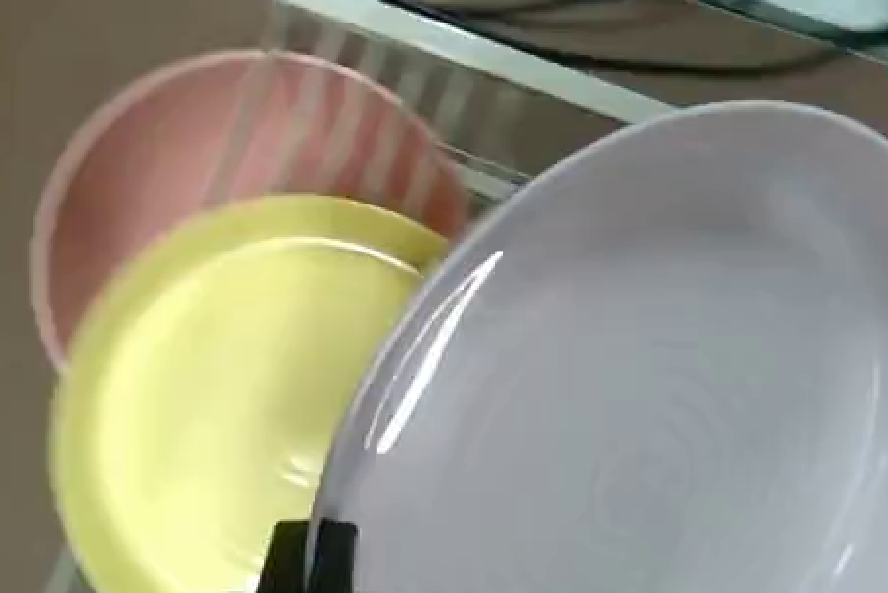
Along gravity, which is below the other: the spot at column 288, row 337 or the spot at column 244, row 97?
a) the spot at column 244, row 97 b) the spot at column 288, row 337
a)
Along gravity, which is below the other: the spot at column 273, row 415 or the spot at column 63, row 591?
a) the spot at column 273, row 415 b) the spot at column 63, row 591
b)
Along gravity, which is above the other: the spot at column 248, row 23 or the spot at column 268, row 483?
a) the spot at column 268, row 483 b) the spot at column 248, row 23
a)
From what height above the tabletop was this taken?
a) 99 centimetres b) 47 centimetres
b)
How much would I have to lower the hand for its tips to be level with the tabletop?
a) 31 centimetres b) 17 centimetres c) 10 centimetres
a)
